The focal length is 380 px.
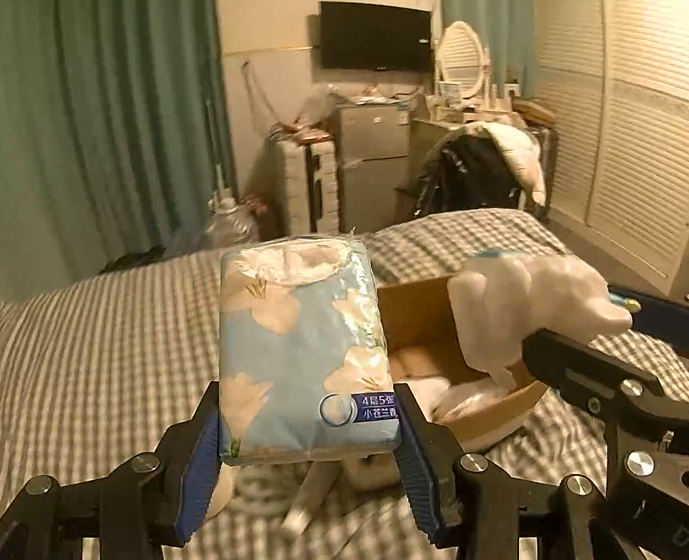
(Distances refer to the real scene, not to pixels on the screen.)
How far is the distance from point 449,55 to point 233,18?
4.343ft

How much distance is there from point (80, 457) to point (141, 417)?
0.318ft

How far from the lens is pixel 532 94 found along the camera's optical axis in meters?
2.32

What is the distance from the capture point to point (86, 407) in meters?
0.38

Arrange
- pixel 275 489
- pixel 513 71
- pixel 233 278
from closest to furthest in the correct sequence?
pixel 233 278 → pixel 275 489 → pixel 513 71

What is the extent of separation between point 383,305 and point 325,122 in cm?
170.1

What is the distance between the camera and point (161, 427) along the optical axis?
0.37 metres

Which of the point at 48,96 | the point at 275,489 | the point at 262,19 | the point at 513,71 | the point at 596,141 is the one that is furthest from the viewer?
the point at 513,71

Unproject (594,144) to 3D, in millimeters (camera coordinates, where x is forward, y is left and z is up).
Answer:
(1985, -1696, 913)

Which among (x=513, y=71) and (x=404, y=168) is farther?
(x=513, y=71)

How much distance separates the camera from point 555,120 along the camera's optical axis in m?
2.25

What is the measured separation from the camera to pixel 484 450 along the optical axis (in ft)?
1.14

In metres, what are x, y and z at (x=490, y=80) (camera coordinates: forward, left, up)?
(2.186, -1.028, 1.365)

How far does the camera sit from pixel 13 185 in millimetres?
940

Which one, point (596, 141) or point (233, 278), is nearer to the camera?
point (233, 278)

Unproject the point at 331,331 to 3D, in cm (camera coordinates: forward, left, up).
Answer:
(10.0, 0.4, -1.4)

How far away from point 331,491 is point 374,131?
5.967 ft

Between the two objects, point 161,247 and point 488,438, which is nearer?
point 488,438

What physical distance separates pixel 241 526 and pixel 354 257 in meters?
0.31

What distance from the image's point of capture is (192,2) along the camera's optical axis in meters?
1.54

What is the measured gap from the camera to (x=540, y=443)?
0.35 m

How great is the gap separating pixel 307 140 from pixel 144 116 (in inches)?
37.84

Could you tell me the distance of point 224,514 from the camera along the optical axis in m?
0.30
